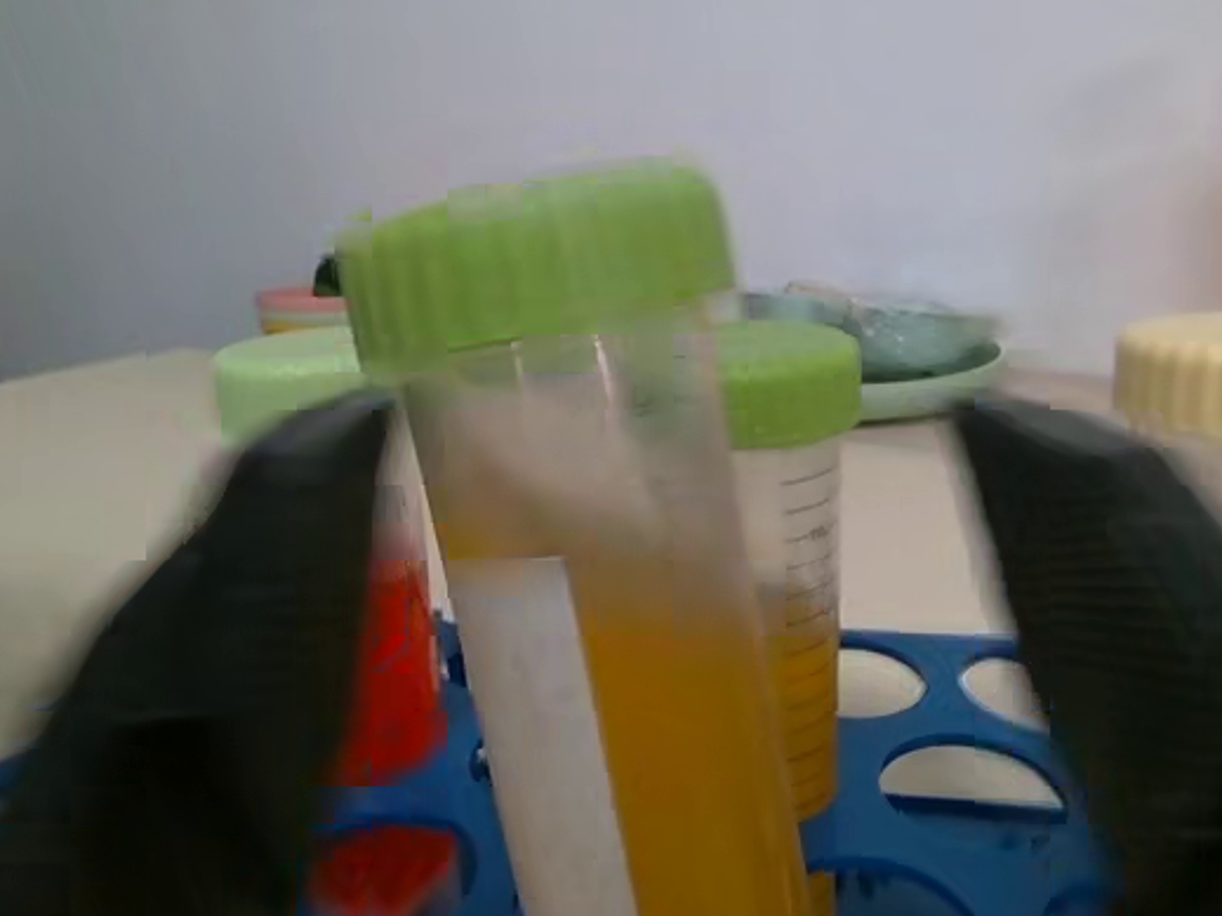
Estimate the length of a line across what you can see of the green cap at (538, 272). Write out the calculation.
Actual size ~ 1.4 cm
Edges: (521, 185), (551, 332)
Size in pixels = sqrt((551 - 521)**2 + (332 - 185)**2) = 150 px
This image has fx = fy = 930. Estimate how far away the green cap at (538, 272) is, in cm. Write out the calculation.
Distance from the camera = focal length * actual size / size in pixels = 930 * 1.4 / 150 = 8.7 cm
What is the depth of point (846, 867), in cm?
13.5
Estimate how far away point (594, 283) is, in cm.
8.1
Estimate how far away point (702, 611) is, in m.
0.09
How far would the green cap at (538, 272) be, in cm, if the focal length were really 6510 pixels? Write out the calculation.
Distance from the camera = focal length * actual size / size in pixels = 6510 * 1.4 / 150 = 60.8 cm
